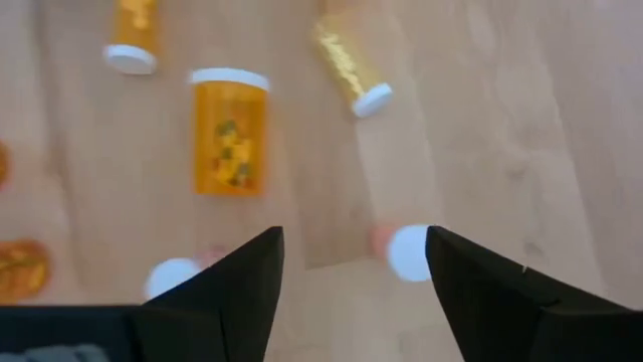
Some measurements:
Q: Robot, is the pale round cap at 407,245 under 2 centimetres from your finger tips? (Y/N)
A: N.
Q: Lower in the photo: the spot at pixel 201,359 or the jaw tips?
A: The spot at pixel 201,359.
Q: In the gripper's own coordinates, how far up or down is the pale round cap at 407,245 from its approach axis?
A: 2.4 centimetres down.
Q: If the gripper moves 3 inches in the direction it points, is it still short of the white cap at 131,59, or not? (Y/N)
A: Y.
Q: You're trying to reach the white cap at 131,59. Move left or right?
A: Left.
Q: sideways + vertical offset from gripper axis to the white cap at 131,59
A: 12.6 centimetres left, then 5.7 centimetres up.
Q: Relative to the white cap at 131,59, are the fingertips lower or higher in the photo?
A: Lower.
